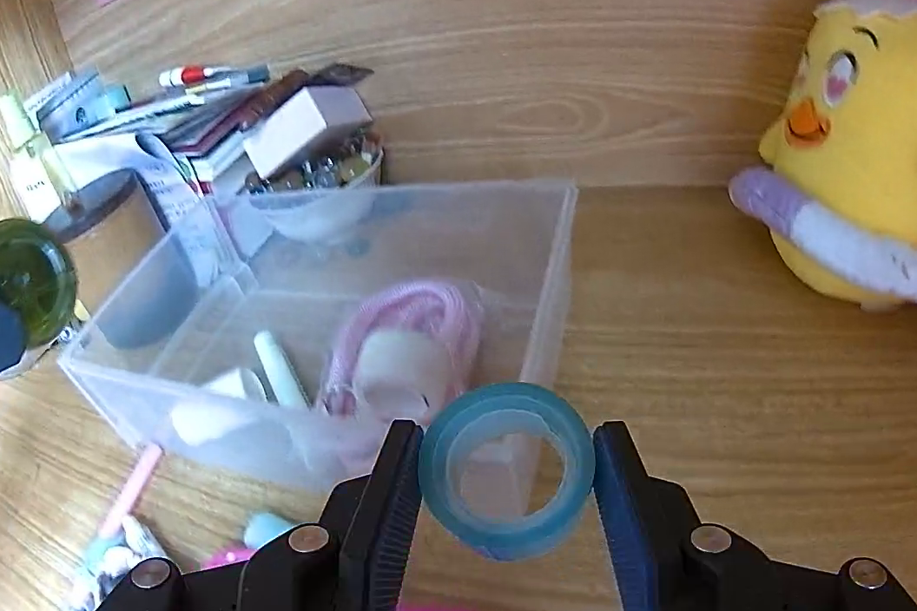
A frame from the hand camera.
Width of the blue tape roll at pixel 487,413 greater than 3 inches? No
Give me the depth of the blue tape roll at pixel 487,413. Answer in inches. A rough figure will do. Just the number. 5
